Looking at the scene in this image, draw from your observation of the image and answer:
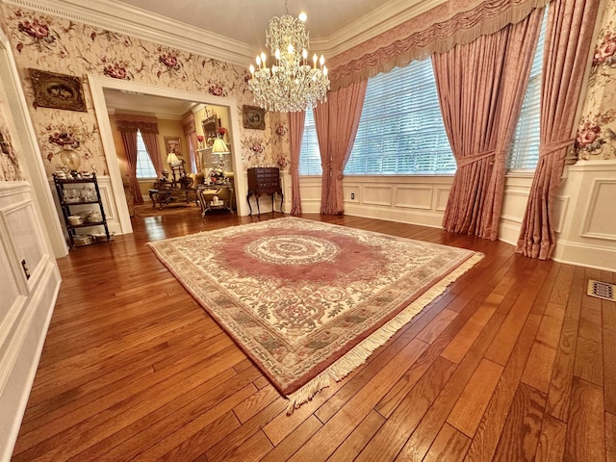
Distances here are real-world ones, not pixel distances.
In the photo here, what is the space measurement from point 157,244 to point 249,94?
3.33 meters

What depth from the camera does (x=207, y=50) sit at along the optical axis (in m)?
4.00

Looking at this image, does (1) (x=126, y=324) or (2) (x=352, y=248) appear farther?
(2) (x=352, y=248)

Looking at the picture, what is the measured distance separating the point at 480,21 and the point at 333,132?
224 cm

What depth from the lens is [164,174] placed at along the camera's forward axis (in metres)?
6.83

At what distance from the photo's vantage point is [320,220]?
4.14m

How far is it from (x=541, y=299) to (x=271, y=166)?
4.42 metres

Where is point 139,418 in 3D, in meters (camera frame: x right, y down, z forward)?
(-0.63, 0.70, 0.91)

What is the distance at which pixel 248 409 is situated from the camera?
3.06ft

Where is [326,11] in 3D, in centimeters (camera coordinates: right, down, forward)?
(26, -308, 338)

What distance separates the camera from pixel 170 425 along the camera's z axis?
88cm

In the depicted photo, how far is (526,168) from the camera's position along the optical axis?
2.57 m

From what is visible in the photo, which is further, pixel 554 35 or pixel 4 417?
pixel 554 35

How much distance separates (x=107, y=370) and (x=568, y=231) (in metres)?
3.48

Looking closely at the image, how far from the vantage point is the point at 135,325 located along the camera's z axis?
4.78 ft

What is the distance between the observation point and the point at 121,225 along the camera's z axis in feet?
12.0

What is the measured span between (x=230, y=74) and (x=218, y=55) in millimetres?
323

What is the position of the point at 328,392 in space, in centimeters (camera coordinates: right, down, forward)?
(9, 67, 100)

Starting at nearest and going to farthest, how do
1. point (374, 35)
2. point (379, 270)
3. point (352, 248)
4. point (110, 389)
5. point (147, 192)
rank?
point (110, 389)
point (379, 270)
point (352, 248)
point (374, 35)
point (147, 192)

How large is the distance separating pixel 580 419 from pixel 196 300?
1964 millimetres

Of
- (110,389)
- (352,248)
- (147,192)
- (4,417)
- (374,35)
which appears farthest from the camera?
(147,192)

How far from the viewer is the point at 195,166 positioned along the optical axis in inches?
333

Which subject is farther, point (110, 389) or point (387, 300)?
point (387, 300)
